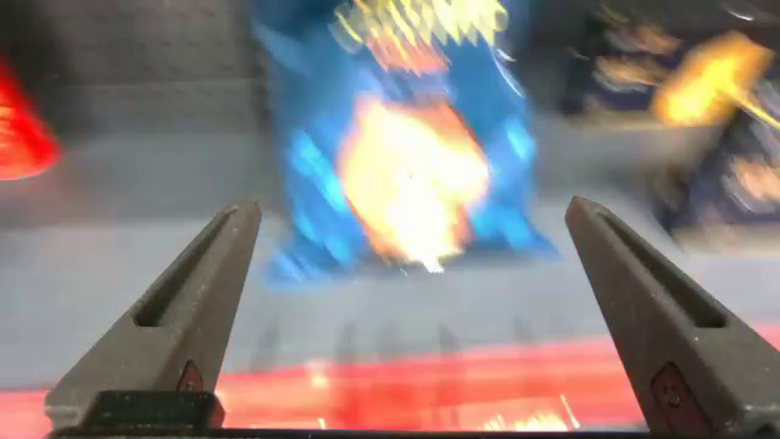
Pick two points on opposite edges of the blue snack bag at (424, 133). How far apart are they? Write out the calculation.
Real size: about 16.5 cm
Opposite edges: (282, 141), (526, 128)
Apparent size = sqrt((526 - 282)^2 + (141 - 128)^2) = 244 px
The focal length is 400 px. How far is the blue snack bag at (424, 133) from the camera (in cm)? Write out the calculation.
Distance = focal length * real size / apparent size = 400 * 16.5 / 244 = 27.0 cm
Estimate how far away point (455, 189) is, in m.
0.268
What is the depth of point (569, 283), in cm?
28.3
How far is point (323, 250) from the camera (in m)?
0.285
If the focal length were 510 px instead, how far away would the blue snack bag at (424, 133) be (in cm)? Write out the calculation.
Distance = focal length * real size / apparent size = 510 * 16.5 / 244 = 34.5 cm
